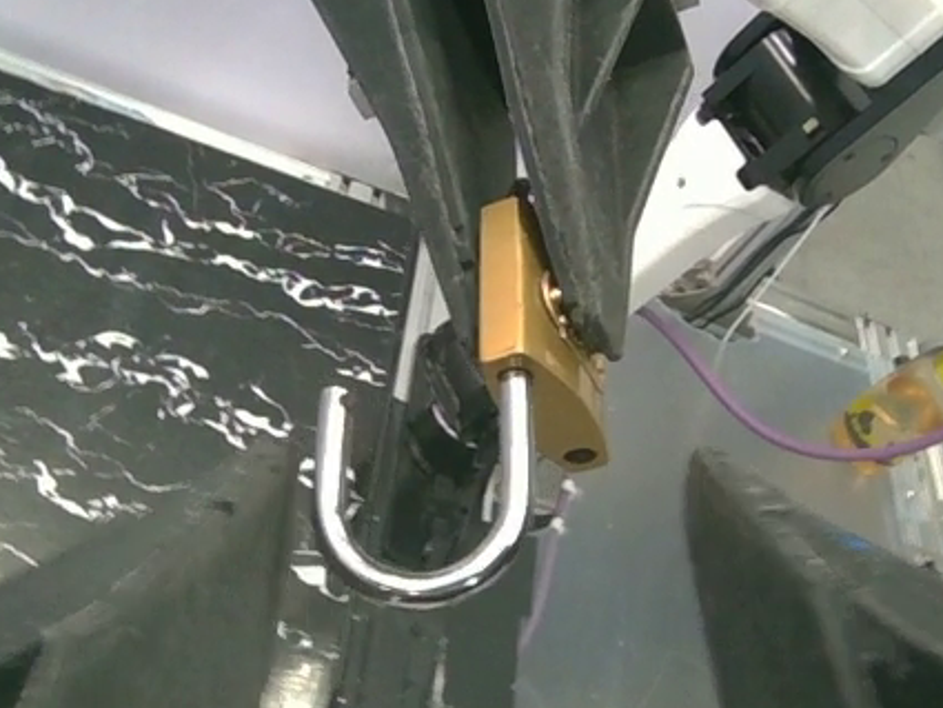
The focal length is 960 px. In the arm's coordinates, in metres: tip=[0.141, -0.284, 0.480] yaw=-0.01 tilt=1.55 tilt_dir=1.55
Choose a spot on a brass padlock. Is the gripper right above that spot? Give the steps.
Brass padlock: at (529, 342)
Where the gripper would land: (486, 460)
Offset right in the image ≈ -0.003 m
Offset up in the image ≈ 0.007 m
Image right, in the arm's axes = (cos(yaw), sin(yaw)) = (cos(-0.01), sin(-0.01)) = (1.000, -0.010)
Image up, in the arm's axes = (-sin(yaw), cos(yaw)) = (0.010, 1.000)
Move = offset right × image right + offset up × image up = -0.003 × (1.000, -0.010) + 0.007 × (0.010, 1.000) = (-0.003, 0.007) m
Goal = tip + move = (0.141, -0.284) + (-0.003, 0.007) = (0.138, -0.277) m
Length of the move = √((-0.003)² + 0.007²) = 0.008 m
Lined up (within 0.02 m)? 0.008 < 0.02, so yes
